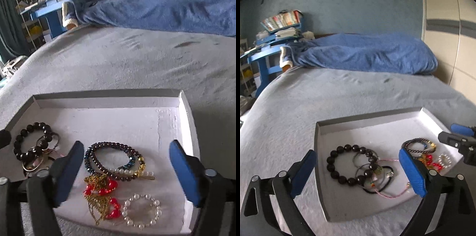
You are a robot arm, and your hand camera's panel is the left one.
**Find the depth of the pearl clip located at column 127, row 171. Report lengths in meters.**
0.166

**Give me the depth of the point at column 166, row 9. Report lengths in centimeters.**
60.5

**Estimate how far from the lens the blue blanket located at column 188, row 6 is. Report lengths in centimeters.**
55.6

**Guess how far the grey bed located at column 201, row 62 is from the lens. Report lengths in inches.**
13.1

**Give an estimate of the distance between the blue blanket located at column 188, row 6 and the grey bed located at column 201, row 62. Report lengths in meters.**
0.506

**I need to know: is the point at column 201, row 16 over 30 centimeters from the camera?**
yes

